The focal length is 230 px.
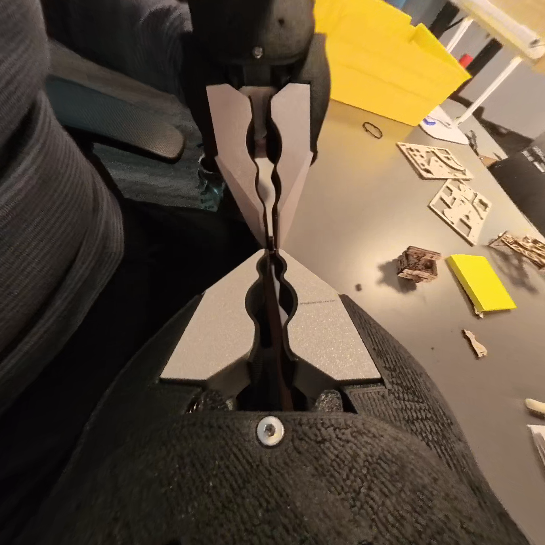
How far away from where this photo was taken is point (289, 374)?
7.7cm

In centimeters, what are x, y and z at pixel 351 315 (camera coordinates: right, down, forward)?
(3.0, 1.6, 8.6)

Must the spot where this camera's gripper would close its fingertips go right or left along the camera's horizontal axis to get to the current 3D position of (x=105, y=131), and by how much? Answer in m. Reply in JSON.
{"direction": "left", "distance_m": 0.230}

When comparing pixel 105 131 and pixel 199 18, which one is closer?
pixel 199 18

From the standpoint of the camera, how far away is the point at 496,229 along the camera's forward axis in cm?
39.9

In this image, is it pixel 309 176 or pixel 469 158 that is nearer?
pixel 309 176

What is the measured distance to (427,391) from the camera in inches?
2.42

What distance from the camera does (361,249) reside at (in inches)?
10.34

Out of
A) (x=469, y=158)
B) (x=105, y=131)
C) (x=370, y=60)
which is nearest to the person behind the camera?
(x=105, y=131)

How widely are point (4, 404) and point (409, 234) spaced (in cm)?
41.2

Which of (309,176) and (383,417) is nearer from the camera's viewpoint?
(383,417)

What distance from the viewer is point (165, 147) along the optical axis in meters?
0.347

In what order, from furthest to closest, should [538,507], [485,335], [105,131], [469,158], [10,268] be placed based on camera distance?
[469,158] > [105,131] > [485,335] > [538,507] > [10,268]

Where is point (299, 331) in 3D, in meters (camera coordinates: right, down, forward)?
(0.009, 0.020, 0.079)

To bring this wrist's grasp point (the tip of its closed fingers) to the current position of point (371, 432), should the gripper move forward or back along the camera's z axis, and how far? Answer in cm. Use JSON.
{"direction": "back", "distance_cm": 10.4}

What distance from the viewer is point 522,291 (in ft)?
1.109

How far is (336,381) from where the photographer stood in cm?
6.4

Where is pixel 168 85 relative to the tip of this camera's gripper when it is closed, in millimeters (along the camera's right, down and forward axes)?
(-102, -170, 71)

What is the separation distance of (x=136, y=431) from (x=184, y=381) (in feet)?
0.047

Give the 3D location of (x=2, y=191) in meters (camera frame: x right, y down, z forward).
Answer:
(-0.144, -0.043, 0.122)

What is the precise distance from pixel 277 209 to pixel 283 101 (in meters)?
0.066

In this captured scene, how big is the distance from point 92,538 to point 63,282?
0.175m

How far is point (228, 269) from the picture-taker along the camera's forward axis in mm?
279

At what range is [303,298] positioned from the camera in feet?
0.310

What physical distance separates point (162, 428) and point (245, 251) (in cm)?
21.4

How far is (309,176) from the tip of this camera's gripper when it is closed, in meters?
0.182

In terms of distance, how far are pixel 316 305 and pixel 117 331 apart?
19.5 centimetres
